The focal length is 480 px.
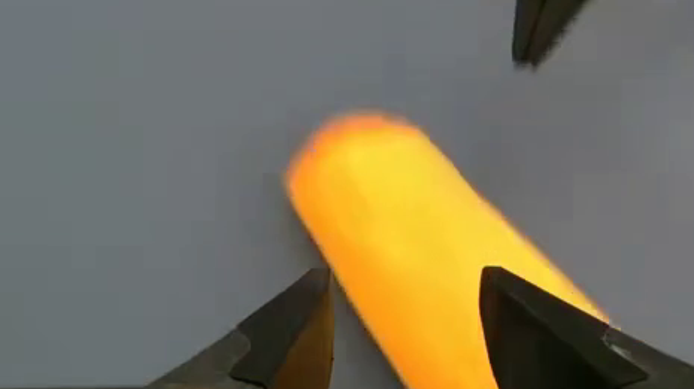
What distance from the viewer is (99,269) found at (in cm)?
21.7

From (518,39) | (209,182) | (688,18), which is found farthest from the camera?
(688,18)

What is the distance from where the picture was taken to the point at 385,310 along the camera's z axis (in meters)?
0.185

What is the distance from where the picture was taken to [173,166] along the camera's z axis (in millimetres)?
254

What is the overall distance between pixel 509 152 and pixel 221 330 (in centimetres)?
21.3

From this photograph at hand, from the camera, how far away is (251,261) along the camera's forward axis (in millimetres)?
237

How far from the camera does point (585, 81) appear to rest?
0.379m

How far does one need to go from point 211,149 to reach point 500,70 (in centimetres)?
22.4

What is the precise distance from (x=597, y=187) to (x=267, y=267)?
22.8 cm

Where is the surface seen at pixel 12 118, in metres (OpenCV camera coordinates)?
(-0.167, -0.038, 0.246)

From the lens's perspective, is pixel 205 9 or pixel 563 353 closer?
pixel 563 353

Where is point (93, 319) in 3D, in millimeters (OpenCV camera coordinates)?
(-107, 53, 205)

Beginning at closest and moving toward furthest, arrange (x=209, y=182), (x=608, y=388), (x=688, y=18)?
(x=608, y=388), (x=209, y=182), (x=688, y=18)

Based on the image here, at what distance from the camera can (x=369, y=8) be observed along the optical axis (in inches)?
14.28

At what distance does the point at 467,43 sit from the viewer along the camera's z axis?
1.213 feet

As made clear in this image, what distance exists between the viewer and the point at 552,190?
0.309m

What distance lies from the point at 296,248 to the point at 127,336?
8.5 centimetres

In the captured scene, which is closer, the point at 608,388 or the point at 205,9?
the point at 608,388

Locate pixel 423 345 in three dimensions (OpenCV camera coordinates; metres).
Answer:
(0.028, 0.056, 0.178)

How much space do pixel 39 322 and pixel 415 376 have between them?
15.4 cm

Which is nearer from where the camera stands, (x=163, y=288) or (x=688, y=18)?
(x=163, y=288)

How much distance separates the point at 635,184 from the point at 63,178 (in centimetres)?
35.2

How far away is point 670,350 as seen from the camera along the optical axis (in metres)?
0.266
